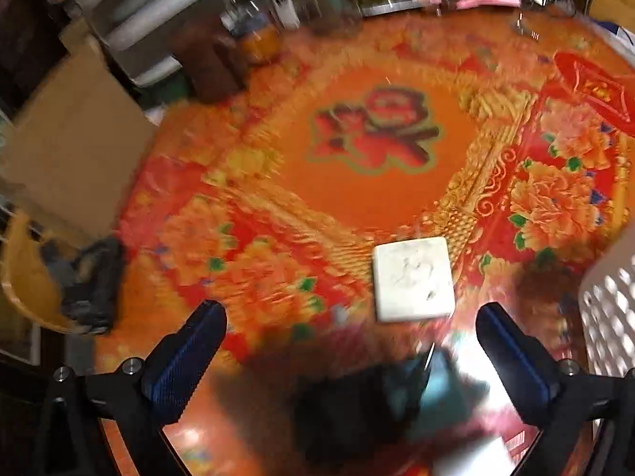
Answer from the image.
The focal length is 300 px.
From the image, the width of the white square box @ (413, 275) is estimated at 2 inches.
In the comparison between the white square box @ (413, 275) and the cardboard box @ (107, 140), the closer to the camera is the white square box.
